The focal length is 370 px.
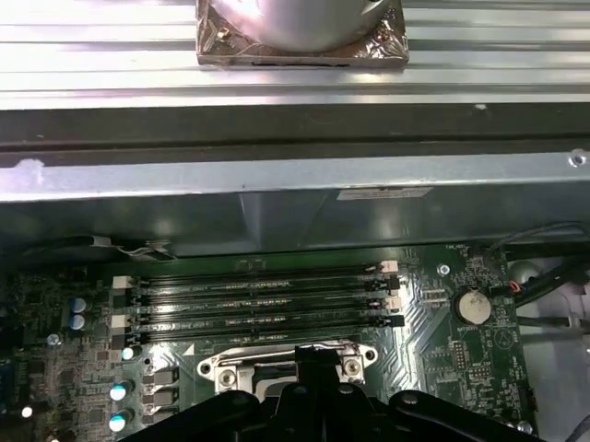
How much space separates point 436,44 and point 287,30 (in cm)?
12.6

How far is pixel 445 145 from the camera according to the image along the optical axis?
0.080m

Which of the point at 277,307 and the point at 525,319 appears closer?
the point at 277,307

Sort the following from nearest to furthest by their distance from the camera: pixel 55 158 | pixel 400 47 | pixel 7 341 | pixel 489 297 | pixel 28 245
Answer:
pixel 55 158 → pixel 28 245 → pixel 7 341 → pixel 489 297 → pixel 400 47

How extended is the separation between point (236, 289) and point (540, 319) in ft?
0.673

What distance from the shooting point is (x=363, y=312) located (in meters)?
0.218

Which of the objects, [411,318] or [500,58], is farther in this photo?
[500,58]

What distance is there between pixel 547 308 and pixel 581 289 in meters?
0.029

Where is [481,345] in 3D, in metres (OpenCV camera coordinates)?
(0.115, 0.074, 0.222)

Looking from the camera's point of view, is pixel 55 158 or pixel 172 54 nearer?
pixel 55 158

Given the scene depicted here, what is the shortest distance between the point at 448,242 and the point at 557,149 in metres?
0.158

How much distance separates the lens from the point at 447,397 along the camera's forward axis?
0.214m

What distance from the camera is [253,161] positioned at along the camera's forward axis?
7.5 centimetres

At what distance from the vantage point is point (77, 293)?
0.689 feet

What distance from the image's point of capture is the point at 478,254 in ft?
0.765

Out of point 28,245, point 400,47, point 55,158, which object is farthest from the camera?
point 400,47

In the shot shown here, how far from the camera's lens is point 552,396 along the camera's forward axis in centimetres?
23.3

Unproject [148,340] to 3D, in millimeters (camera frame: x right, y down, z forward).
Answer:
(-83, 65, 206)

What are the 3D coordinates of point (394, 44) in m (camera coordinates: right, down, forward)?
(0.077, -0.141, 0.281)

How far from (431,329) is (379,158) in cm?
17.6

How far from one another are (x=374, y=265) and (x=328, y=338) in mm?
52

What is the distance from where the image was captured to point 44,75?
10.04 inches

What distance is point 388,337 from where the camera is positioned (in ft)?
0.717
